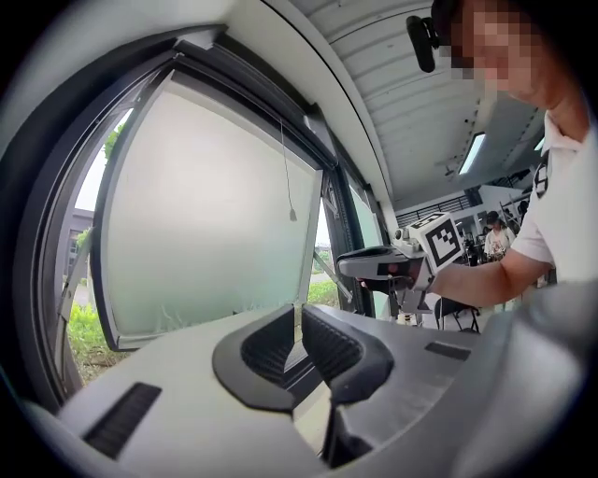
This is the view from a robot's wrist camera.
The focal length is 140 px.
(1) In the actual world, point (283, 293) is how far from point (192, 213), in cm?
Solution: 50.9 cm
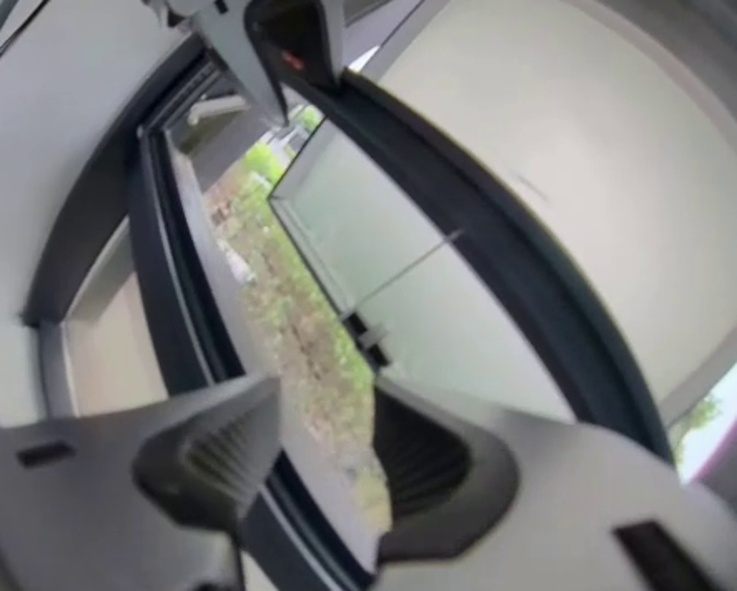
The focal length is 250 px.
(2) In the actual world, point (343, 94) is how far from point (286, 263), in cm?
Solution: 171.4 cm
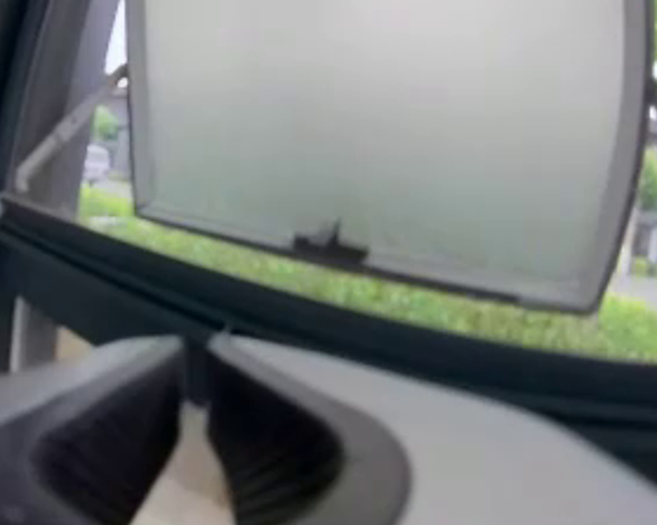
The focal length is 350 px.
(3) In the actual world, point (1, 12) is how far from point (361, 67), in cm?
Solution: 55.7 cm
